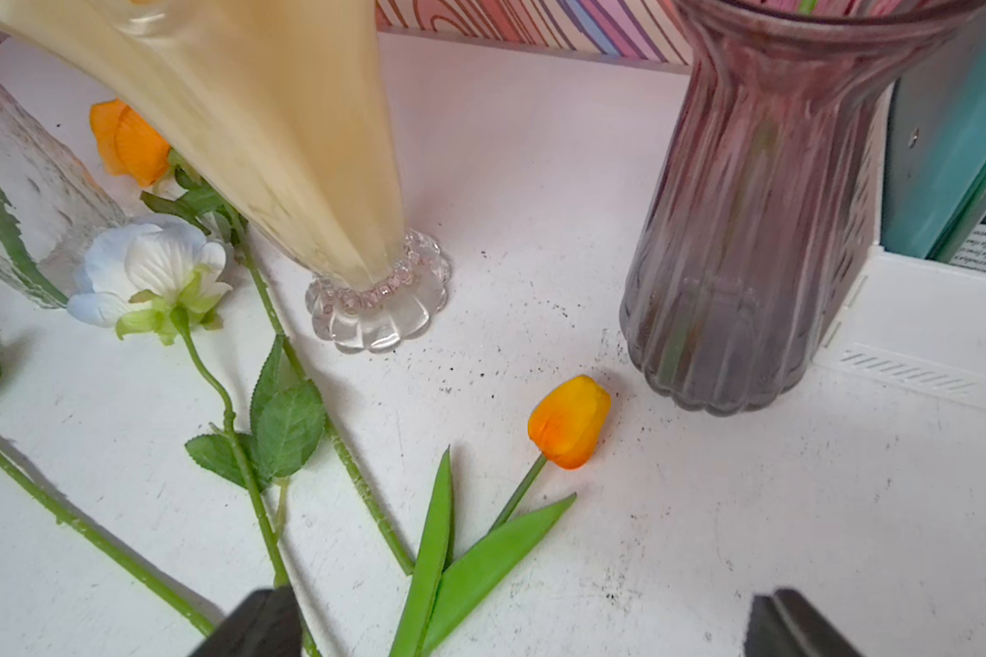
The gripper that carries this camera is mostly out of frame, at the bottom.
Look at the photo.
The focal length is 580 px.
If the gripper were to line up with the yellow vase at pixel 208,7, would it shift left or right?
Left, no doubt.
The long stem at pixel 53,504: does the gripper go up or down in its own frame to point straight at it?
It's down in the gripper's frame.
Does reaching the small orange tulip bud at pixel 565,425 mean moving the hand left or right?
Right, I think.
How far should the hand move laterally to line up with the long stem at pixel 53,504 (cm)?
Something like 26.6 centimetres to the left.
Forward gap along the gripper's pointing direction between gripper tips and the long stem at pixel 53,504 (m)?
0.172 metres in the pointing direction.
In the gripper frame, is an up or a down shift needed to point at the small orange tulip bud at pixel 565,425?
Shift down.
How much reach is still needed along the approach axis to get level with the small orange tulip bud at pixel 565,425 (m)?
About 0.170 metres along the axis.
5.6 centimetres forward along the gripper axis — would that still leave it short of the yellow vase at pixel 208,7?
Yes.
